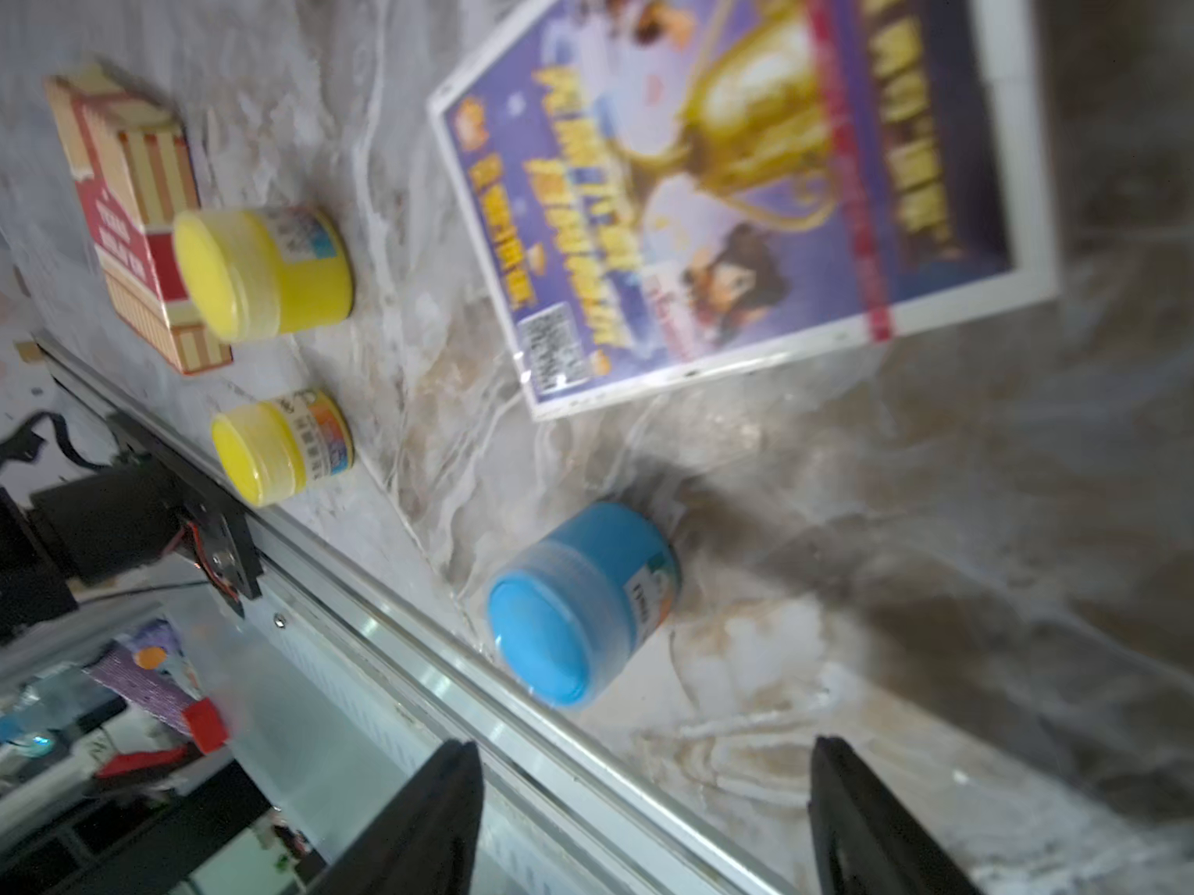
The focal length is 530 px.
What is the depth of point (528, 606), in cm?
10.9
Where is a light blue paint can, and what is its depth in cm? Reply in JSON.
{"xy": [586, 593], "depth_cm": 10.8}
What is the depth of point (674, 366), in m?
0.086
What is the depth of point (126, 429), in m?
0.370
